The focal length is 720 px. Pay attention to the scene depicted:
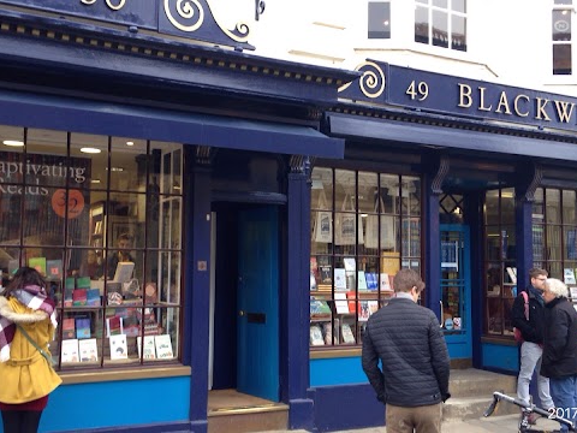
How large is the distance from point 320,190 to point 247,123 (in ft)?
5.90

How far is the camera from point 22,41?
5932 mm

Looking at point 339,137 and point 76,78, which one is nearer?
point 76,78

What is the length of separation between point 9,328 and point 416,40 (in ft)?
19.9

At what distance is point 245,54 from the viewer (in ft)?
22.6

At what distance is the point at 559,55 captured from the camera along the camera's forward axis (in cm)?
1057

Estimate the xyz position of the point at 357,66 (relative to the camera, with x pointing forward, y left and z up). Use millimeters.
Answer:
(8241, -794, 1719)

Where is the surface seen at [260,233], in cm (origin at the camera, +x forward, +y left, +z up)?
(829, 32, -20)

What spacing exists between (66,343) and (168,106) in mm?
2445

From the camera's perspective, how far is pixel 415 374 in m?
4.82

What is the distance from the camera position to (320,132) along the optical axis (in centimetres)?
774

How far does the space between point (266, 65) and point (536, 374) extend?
5.46m

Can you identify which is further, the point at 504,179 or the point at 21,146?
the point at 504,179

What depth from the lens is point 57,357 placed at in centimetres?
676

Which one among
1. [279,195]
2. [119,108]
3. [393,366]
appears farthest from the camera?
[279,195]

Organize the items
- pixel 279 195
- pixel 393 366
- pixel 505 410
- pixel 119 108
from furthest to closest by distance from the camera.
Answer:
pixel 505 410
pixel 279 195
pixel 119 108
pixel 393 366

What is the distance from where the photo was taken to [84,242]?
7005 millimetres

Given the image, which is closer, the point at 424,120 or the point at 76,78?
the point at 76,78

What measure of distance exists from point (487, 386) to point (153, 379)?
476 cm

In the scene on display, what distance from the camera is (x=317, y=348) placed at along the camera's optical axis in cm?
821

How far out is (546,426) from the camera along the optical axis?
874cm

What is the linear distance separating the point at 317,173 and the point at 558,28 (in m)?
4.79

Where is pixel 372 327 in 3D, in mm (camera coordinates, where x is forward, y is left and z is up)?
(5003, -583, -776)
